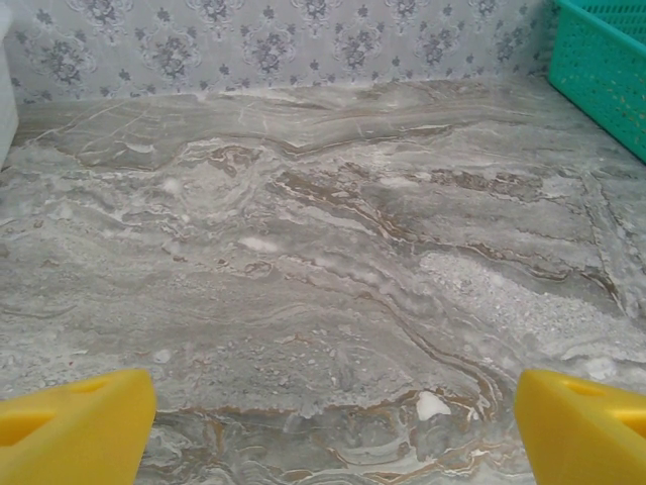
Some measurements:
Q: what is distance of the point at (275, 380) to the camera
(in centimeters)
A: 25.7 centimeters
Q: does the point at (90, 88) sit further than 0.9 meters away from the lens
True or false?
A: false
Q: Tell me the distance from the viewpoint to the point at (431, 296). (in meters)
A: 0.310 meters
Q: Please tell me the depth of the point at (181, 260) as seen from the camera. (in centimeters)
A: 31.4 centimeters
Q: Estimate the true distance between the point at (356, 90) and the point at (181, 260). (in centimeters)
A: 32.8 centimeters
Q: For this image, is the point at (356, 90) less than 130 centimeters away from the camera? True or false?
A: true
